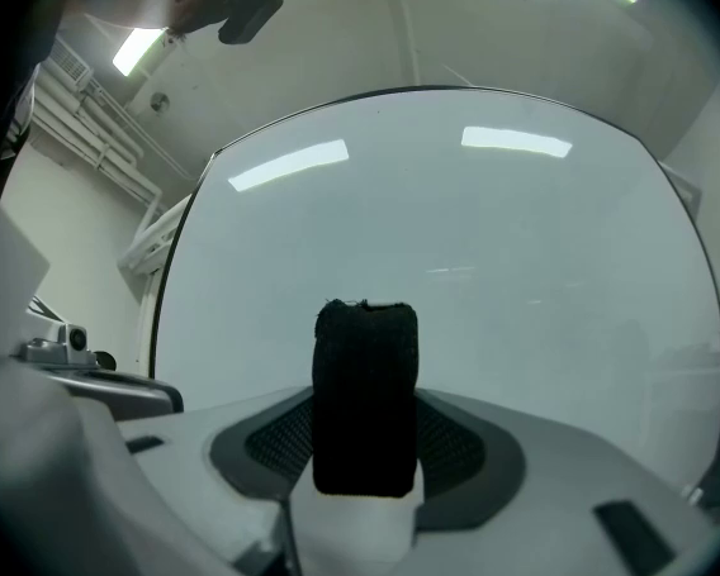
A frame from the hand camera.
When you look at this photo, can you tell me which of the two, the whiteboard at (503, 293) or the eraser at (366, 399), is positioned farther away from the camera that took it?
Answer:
The whiteboard is deeper.
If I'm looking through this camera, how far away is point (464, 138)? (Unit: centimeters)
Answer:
Looks like 20.6 cm.
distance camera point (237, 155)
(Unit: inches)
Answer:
About 12.8 in.
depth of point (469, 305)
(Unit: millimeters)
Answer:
About 139 mm from the camera.
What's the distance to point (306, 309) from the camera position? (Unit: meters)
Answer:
Looks like 0.174 m.
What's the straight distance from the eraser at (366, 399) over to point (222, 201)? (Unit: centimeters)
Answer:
About 36.2 cm, straight-line.
